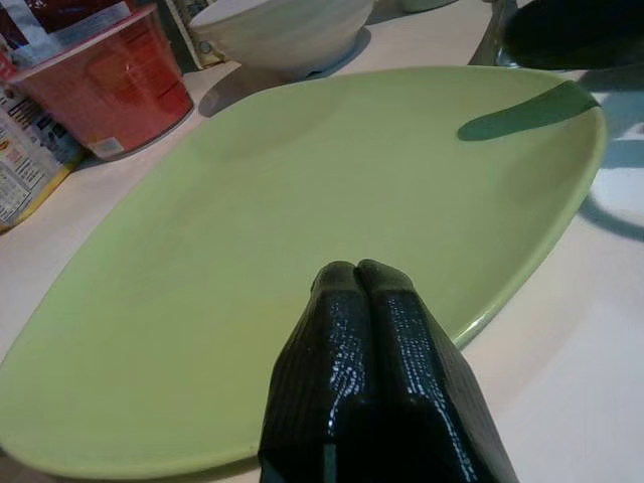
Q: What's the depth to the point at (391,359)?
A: 6.2 centimeters or so.
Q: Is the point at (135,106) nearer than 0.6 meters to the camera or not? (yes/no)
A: yes
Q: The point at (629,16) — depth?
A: Estimated at 11.4 centimeters.
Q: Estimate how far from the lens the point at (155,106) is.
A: Close to 33.8 centimeters.
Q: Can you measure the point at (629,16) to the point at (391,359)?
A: Approximately 12.5 centimeters.
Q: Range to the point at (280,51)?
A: Roughly 28.2 centimeters.
